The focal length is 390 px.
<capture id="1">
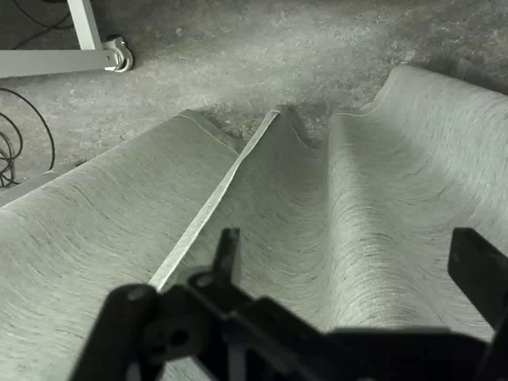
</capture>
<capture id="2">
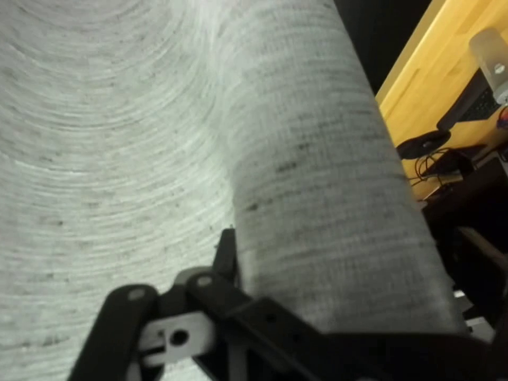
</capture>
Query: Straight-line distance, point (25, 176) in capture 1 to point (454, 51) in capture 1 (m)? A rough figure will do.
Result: Approx. 1.60 metres
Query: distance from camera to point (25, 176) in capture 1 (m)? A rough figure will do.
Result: Approx. 1.58 metres
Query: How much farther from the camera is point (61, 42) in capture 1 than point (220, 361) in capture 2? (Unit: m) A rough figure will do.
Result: 1.25 metres
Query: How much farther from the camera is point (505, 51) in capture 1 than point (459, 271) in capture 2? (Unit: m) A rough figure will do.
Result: 0.93 metres
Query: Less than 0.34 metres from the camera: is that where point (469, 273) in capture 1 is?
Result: Yes
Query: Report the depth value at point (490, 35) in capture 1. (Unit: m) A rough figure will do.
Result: Approx. 1.07 metres
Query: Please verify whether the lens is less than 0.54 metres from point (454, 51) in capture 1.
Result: No
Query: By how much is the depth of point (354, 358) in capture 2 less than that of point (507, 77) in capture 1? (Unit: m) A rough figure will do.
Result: 1.02 metres
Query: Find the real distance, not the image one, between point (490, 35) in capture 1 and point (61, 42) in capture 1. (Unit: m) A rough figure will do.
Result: Approx. 1.36 metres
